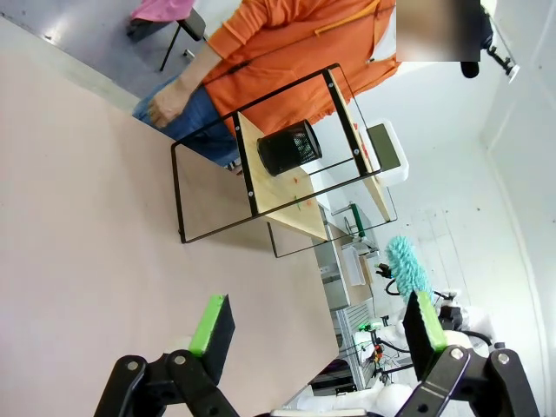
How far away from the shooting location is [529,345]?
288.0 cm

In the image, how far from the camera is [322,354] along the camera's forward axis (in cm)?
105.3

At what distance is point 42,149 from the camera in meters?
0.335

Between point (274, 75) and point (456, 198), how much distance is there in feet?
12.633

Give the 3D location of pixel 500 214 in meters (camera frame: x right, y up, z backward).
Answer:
(2.857, 0.139, -3.465)

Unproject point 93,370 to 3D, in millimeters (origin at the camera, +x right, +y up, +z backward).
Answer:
(-235, -179, -307)

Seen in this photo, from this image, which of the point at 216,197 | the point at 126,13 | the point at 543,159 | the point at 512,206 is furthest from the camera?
the point at 512,206

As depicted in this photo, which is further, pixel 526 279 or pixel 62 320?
pixel 526 279

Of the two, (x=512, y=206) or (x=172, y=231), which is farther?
(x=512, y=206)

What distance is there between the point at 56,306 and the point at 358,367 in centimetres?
215.5

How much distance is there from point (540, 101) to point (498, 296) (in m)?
2.408

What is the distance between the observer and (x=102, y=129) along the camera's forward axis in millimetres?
467

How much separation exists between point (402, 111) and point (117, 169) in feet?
11.570

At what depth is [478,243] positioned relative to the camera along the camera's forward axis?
352.6 centimetres

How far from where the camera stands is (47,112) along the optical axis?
0.354 metres

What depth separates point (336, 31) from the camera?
0.667m

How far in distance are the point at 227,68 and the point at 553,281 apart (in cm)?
399.3

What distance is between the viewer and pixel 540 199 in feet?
9.230

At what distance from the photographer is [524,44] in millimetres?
2237

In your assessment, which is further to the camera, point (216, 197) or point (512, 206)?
point (512, 206)

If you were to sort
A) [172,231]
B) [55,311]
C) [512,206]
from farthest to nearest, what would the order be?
[512,206]
[172,231]
[55,311]

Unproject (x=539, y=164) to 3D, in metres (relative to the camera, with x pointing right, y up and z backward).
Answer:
(2.935, 0.689, -2.710)

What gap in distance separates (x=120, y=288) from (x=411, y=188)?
13.884 ft
